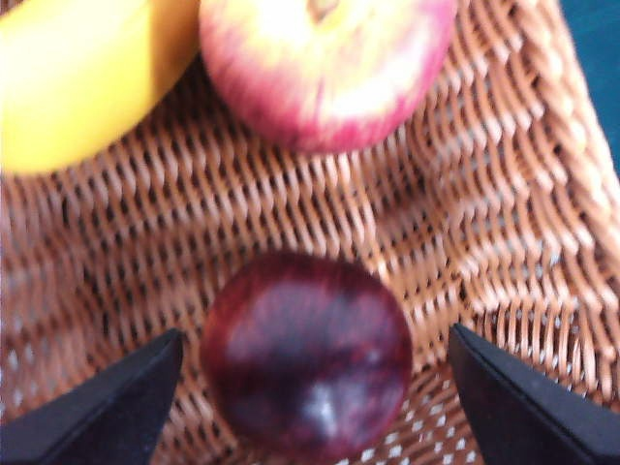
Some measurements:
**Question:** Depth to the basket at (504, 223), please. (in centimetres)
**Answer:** 14.9 cm.

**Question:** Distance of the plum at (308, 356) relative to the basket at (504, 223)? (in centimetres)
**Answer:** 8.5 cm.

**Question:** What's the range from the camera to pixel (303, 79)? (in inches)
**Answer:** 4.2 in.

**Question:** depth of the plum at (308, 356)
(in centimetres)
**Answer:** 10.5 cm.

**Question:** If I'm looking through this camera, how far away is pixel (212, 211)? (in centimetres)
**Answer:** 16.5 cm.

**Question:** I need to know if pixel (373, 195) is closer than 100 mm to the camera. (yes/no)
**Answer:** No.

